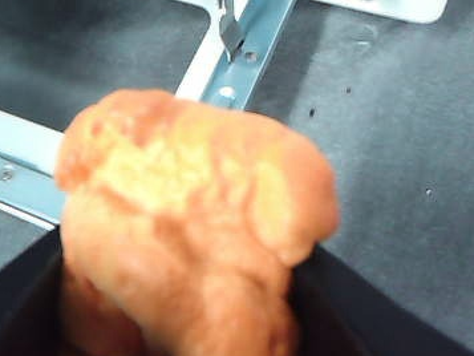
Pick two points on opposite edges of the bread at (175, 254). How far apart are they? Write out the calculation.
Actual size ~ 4.1 cm
Endpoints: (63, 250), (303, 260)
Apparent size = sqrt((303 - 63)**2 + (260 - 250)**2) = 240 px
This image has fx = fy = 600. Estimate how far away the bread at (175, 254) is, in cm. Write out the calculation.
Depth = focal length * actual size / apparent size = 600 * 4.1 / 240 = 10.2 cm
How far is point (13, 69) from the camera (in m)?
0.352
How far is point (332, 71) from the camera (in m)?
0.315
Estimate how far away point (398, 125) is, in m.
0.295
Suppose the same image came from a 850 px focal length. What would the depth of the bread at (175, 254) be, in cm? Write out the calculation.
Depth = focal length * actual size / apparent size = 850 * 4.1 / 240 = 14.5 cm
